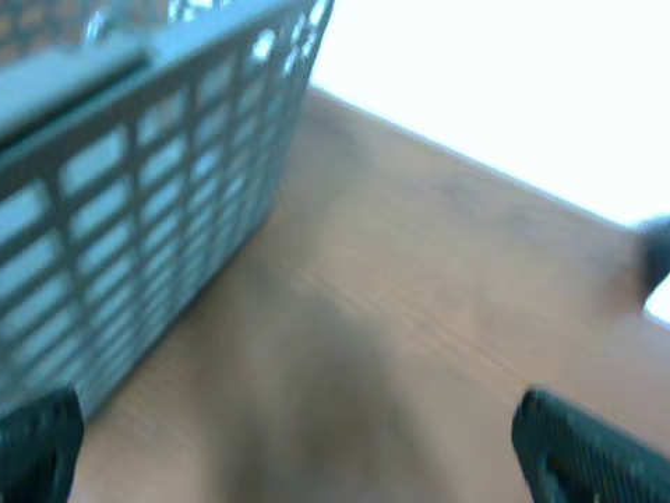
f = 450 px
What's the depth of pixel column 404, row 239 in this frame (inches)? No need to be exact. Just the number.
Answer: 20
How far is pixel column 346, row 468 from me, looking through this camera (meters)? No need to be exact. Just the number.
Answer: 0.33
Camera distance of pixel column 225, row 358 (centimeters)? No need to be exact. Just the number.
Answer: 36
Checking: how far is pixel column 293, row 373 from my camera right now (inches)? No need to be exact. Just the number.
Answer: 14
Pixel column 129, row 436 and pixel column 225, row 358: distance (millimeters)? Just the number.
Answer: 89
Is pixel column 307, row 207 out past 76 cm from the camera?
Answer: no
